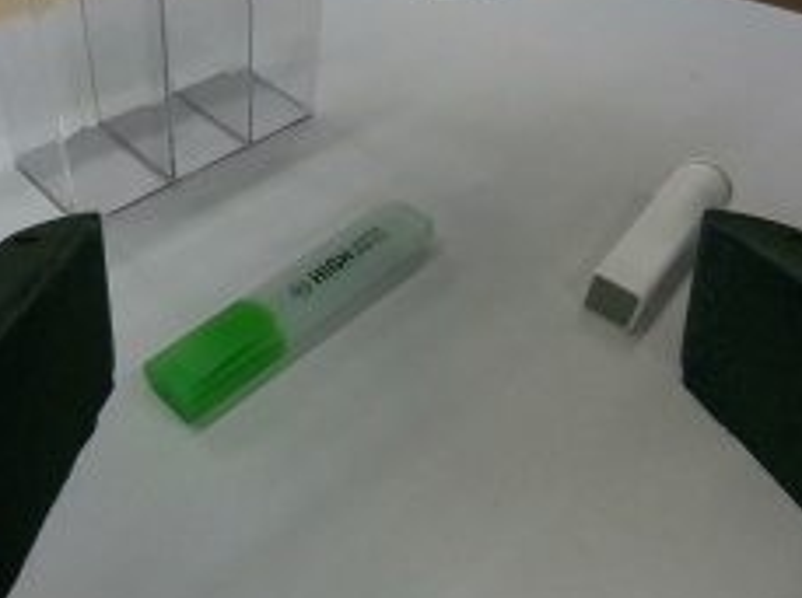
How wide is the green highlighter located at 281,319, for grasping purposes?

2.6 cm

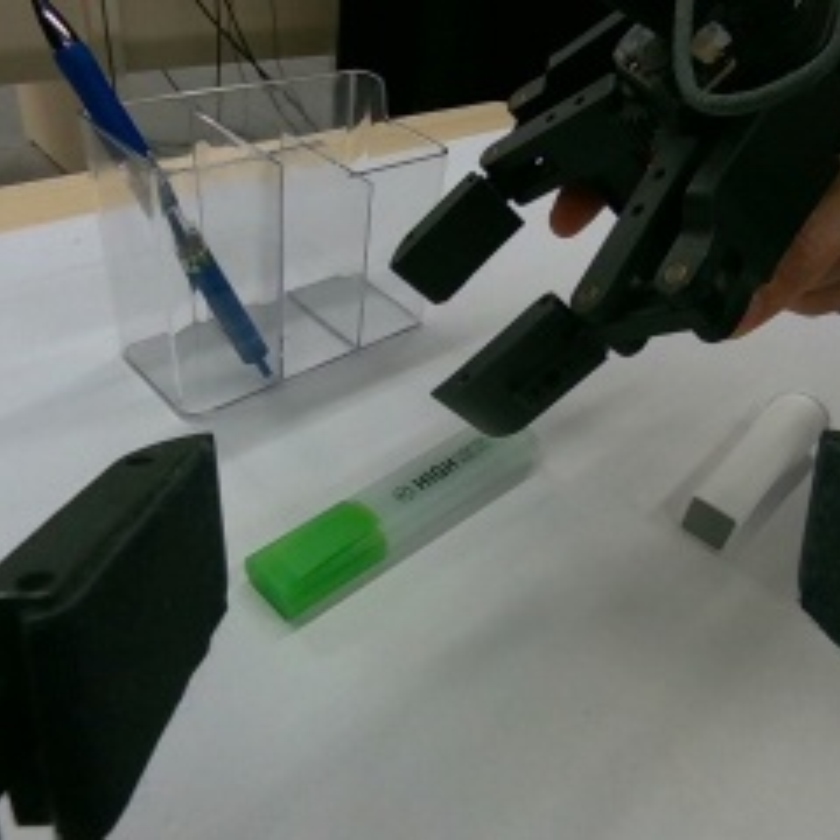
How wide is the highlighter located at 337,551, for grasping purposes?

2.8 cm

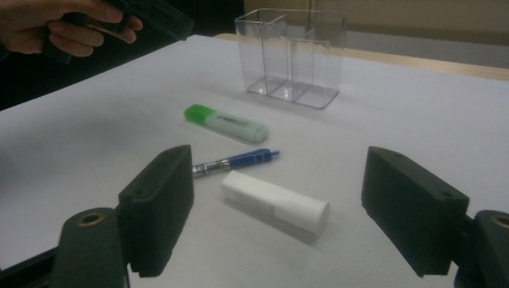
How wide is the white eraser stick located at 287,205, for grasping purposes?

2.2 cm

